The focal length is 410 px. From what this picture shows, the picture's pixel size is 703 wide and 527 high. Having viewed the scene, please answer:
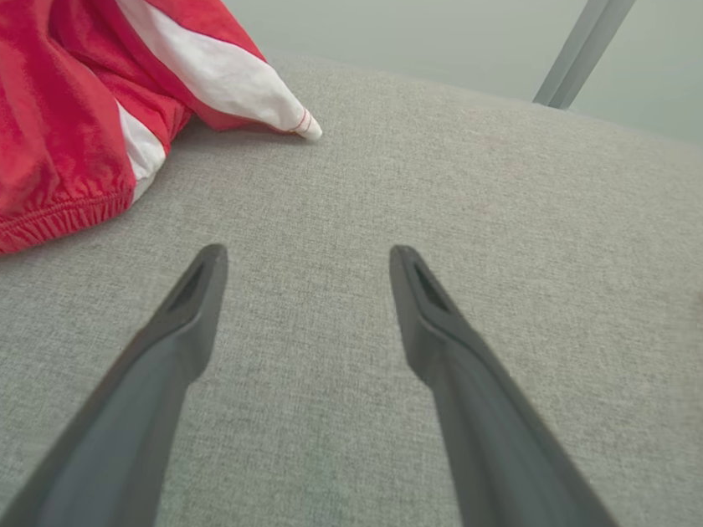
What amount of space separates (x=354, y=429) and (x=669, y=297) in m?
0.180

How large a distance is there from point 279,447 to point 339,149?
17.3cm

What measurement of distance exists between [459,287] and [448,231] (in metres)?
0.035

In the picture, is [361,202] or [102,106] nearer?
[102,106]

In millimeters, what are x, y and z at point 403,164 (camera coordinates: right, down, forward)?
(32, -60, 252)

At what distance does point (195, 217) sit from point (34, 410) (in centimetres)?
10.1

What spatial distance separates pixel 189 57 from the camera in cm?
17.9

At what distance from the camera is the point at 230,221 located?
0.193 metres

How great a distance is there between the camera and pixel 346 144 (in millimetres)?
254

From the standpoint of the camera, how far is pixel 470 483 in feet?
0.228

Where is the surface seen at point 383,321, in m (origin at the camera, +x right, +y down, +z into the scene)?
(0.013, 0.024, 0.177)

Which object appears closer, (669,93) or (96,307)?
(96,307)

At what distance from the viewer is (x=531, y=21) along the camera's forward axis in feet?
1.959

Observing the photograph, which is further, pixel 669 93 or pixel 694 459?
pixel 669 93

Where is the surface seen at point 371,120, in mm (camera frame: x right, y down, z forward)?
(14, -99, 280)

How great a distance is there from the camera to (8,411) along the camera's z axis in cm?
12.4

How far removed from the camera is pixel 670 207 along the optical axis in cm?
28.3

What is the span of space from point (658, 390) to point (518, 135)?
0.185 metres

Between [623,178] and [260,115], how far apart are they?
0.798 ft

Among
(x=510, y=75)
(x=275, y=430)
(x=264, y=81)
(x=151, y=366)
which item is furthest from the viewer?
(x=510, y=75)

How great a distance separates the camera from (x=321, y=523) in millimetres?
129

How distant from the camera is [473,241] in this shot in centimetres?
21.9

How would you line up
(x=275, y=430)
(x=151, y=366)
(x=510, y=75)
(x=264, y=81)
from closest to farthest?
(x=151, y=366)
(x=275, y=430)
(x=264, y=81)
(x=510, y=75)
